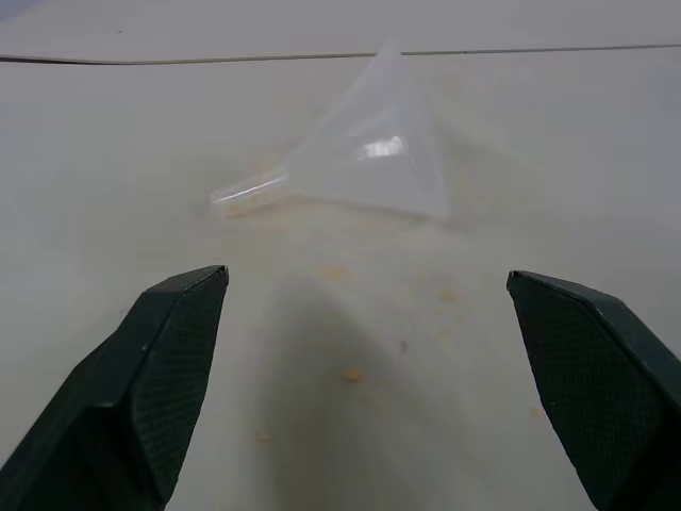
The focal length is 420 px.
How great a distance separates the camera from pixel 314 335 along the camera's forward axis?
12.4cm

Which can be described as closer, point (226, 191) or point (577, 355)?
point (577, 355)

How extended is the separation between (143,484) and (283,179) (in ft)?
0.37

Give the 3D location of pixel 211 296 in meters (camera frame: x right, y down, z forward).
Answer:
(-0.027, 0.008, 0.088)

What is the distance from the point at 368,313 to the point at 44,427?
0.296 ft

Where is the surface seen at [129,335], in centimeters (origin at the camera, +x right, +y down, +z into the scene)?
(-3.2, 1.2, 6.3)

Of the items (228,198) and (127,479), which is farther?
(228,198)

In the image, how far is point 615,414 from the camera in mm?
65

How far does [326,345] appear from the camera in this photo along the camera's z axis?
0.12 metres

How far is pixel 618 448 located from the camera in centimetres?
6.4

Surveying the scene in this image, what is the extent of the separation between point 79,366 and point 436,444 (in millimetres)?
83

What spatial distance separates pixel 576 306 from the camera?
74 mm

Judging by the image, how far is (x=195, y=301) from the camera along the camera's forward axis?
7.8 cm

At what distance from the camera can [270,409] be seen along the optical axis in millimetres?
108

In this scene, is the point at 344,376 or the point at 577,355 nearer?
the point at 577,355

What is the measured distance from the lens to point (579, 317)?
7.3cm

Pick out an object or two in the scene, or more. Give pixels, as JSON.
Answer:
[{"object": "funnel", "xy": [372, 149]}]

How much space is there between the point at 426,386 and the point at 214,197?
9.5 centimetres
